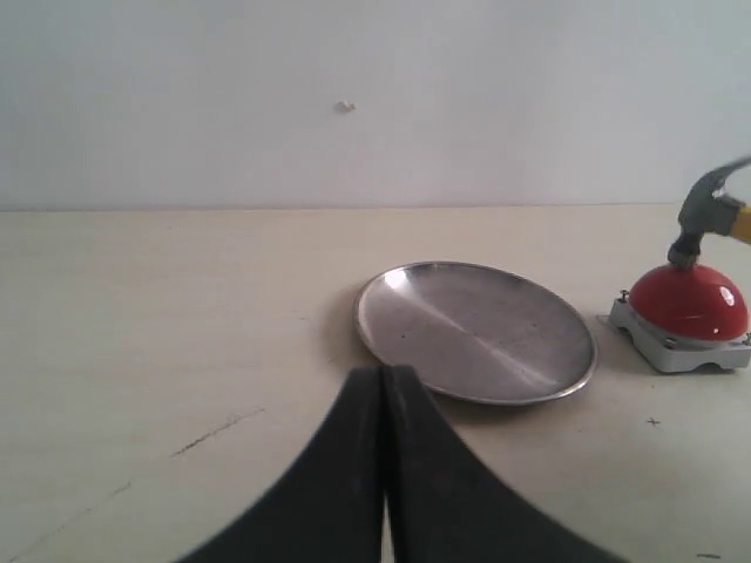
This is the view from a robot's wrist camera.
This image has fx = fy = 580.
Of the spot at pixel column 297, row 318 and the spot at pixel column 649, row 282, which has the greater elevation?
the spot at pixel column 649, row 282
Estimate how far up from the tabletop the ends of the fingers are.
20.1 cm
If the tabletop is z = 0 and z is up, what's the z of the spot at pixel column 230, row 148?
7.4 cm
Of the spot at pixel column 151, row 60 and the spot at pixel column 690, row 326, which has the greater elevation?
the spot at pixel column 151, row 60
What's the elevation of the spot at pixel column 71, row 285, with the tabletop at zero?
0.0 cm
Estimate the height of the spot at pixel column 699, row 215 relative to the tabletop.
12.8 cm
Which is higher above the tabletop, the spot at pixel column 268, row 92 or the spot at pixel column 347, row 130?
the spot at pixel column 268, row 92
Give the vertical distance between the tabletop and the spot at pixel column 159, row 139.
8.3 cm
